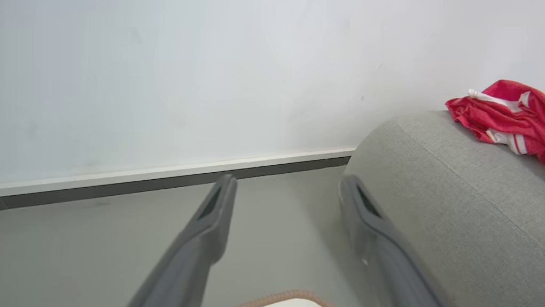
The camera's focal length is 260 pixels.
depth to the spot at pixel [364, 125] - 33 in.
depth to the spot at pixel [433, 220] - 16 in.
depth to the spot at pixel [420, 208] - 17 in.
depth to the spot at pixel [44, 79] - 18 in.
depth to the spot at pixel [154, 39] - 19 in.
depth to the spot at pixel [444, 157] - 17 in.
